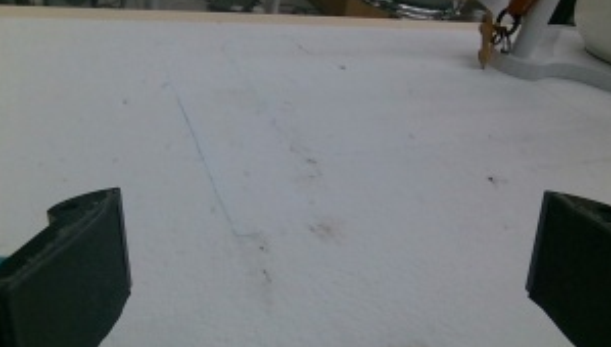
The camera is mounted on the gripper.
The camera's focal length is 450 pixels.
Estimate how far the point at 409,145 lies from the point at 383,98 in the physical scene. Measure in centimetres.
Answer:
6.2 cm
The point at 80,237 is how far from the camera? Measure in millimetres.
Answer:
71 mm
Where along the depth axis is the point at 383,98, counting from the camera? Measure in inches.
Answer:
13.5 in
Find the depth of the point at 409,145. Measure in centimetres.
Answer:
29.5 cm
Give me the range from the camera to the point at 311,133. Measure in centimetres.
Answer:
28.4 cm
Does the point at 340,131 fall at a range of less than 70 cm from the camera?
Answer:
yes
